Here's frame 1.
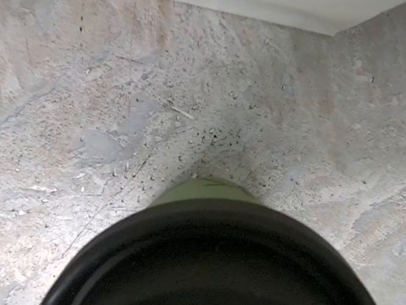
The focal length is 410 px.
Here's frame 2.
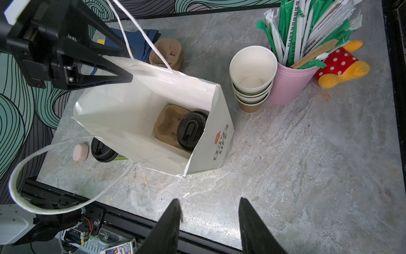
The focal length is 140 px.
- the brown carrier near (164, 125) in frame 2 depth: 38.4cm
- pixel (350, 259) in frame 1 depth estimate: 20.3cm
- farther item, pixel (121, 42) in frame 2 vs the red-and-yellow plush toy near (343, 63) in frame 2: the red-and-yellow plush toy near (343, 63) in frame 2
